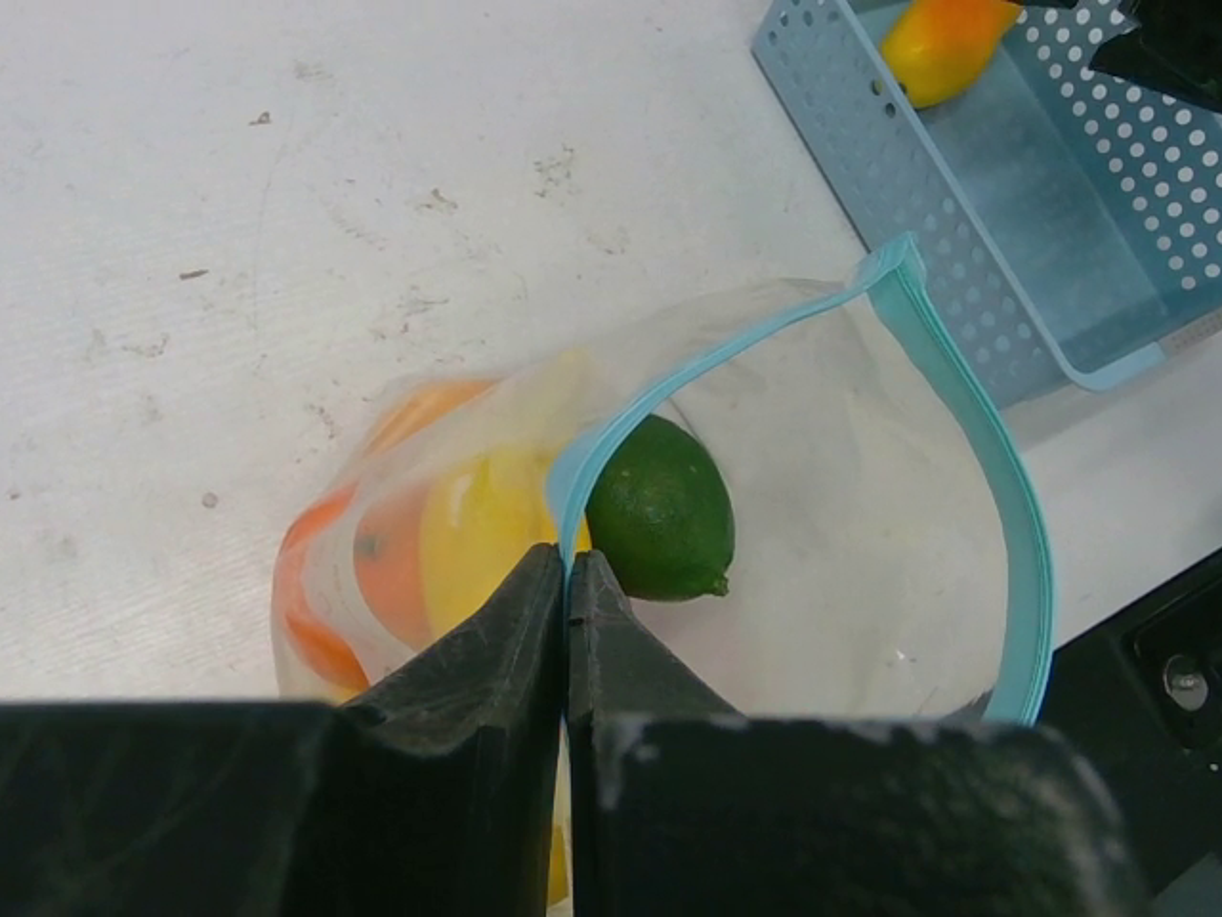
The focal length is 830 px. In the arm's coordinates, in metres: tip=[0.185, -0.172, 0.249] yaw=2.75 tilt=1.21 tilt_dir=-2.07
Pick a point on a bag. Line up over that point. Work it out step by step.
Bag: at (881, 616)
Where the gripper would land: (446, 660)
Error right in the image ≈ 0.222 m
Error up in the image ≈ 0.029 m
Image right, in the arm's axes = (cos(yaw), sin(yaw)) = (cos(2.75), sin(2.75)) = (-0.924, 0.382)
Image up, in the arm's axes = (-sin(yaw), cos(yaw)) = (-0.382, -0.924)
Move = error right × image right + error up × image up = 0.222 × (-0.924, 0.382) + 0.029 × (-0.382, -0.924) = (-0.216, 0.058) m
Goal = tip + move = (0.185, -0.172) + (-0.216, 0.058) = (-0.031, -0.114) m
Length of the move = √((-0.216)² + 0.058²) = 0.224 m
Lined up already (within 0.02 m)? 0.224 ≥ 0.02, so no
